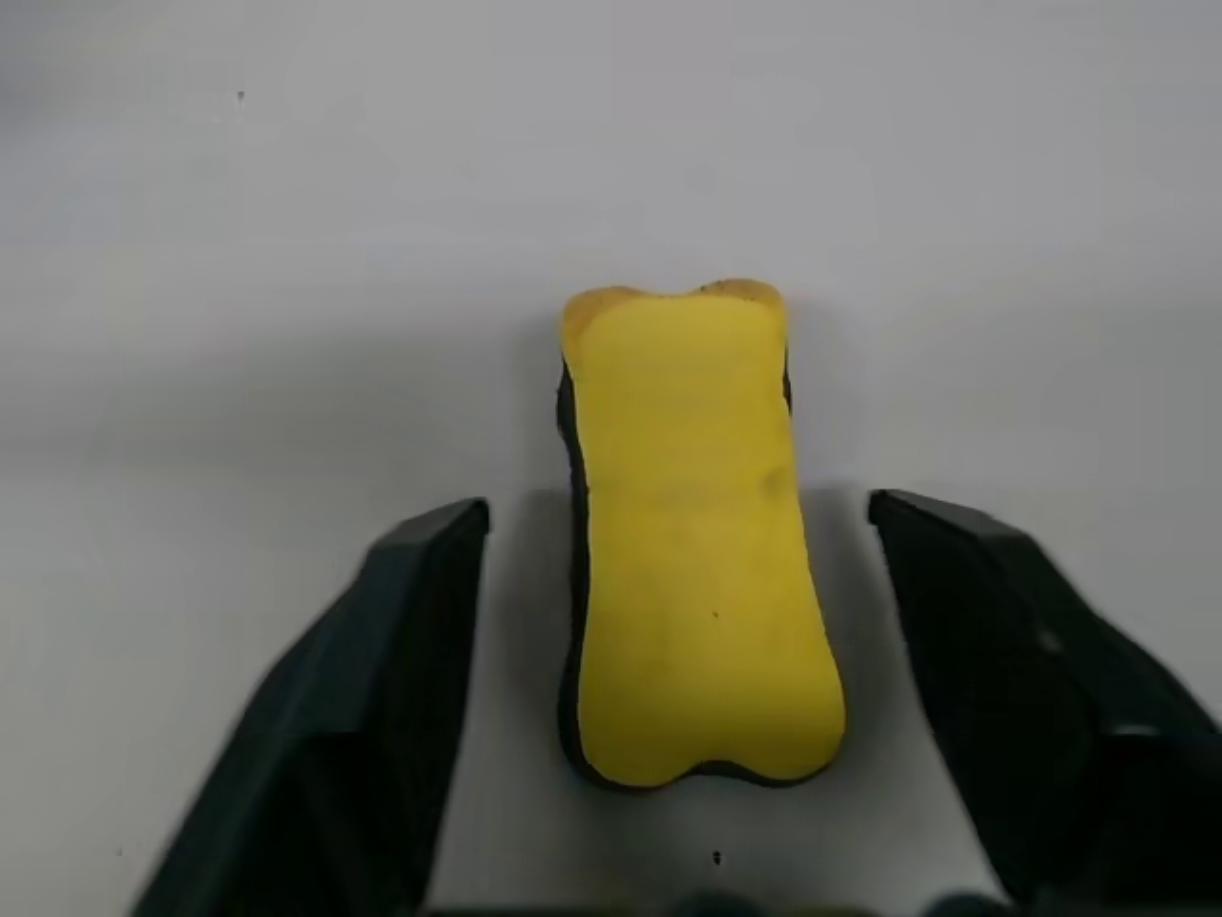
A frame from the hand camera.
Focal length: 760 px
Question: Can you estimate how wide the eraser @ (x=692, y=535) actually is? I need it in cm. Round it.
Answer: 3

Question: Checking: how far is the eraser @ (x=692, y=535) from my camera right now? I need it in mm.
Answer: 99

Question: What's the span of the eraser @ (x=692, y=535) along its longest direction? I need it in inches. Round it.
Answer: 3

